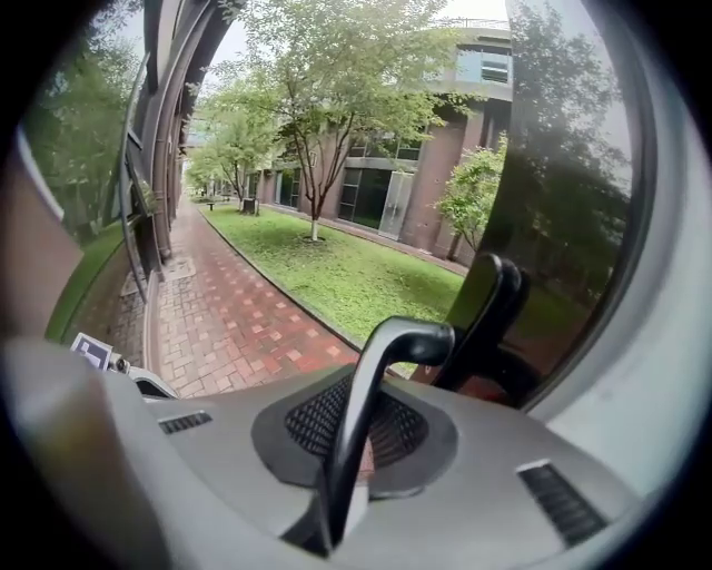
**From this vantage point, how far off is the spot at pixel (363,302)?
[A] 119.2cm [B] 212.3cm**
B

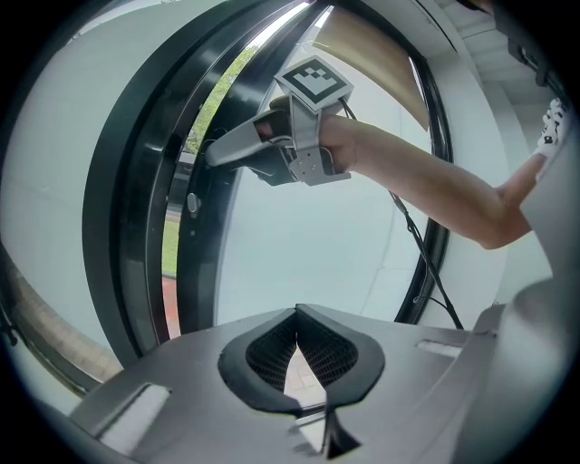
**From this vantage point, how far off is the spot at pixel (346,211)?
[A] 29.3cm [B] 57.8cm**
A

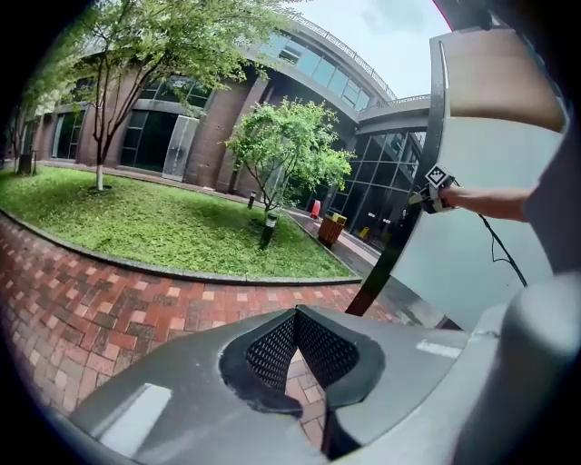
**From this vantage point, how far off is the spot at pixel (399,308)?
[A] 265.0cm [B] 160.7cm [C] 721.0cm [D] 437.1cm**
B

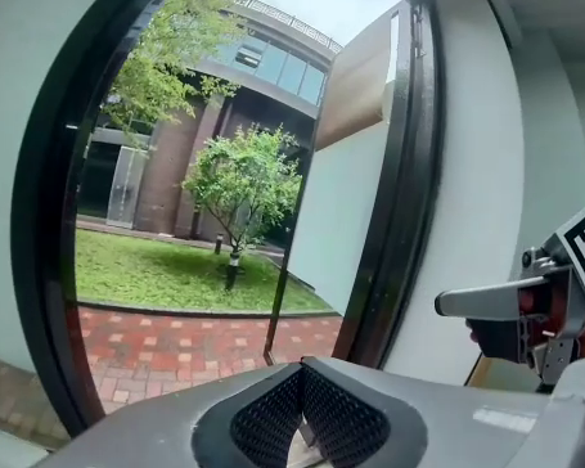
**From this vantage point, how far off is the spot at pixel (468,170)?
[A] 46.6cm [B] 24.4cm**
A

